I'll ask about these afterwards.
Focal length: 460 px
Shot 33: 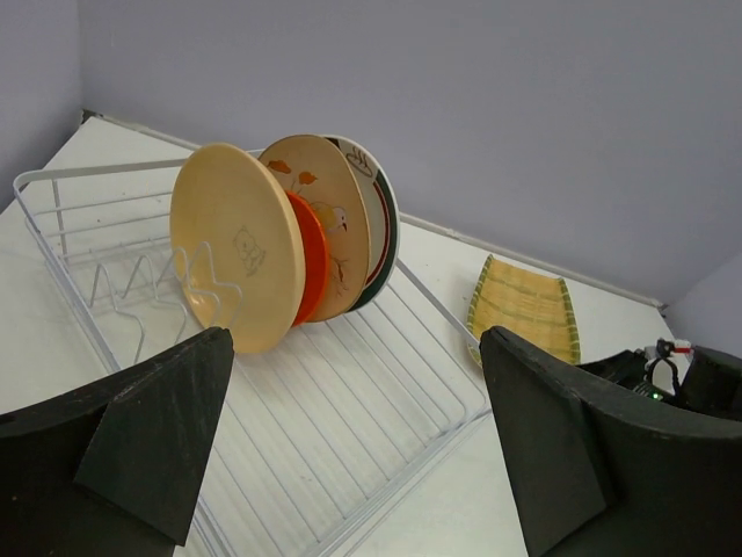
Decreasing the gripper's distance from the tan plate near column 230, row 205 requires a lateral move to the left.
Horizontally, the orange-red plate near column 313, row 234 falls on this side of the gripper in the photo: left
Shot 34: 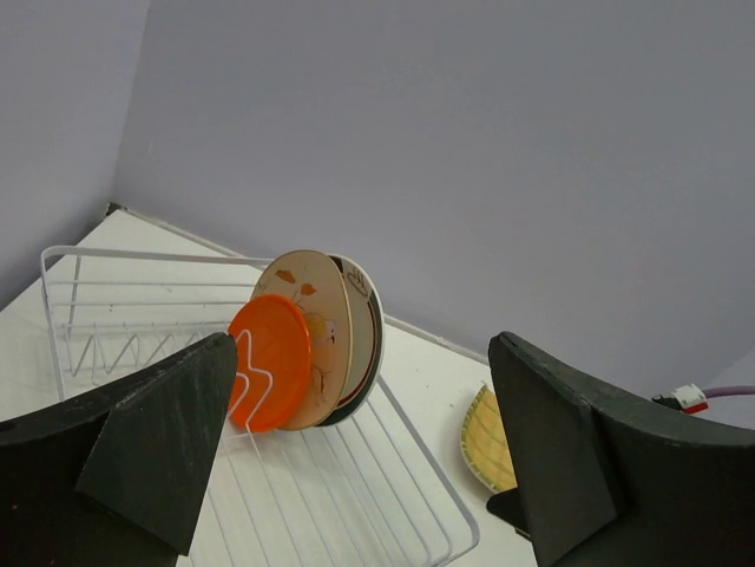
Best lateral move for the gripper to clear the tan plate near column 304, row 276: right.
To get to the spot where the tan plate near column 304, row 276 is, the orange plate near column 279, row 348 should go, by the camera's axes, 0.03 metres right, 0.08 metres up and 0.02 metres forward.
